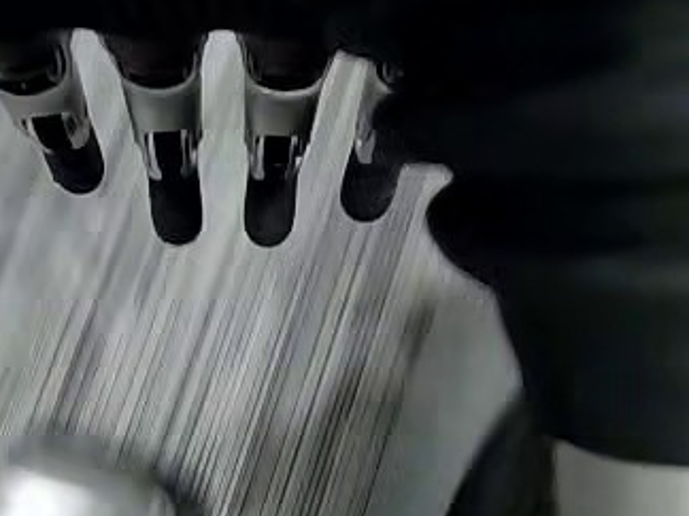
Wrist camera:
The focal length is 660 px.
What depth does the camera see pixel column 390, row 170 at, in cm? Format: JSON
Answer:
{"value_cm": 19.3}
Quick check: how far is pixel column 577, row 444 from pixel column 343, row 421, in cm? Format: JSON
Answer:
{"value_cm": 61.4}
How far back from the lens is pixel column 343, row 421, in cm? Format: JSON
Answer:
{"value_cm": 67.8}
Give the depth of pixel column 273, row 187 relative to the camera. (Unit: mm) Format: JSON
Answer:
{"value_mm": 186}
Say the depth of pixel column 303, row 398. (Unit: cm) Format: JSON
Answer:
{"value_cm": 67.3}
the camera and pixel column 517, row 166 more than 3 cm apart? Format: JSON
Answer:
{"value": true}
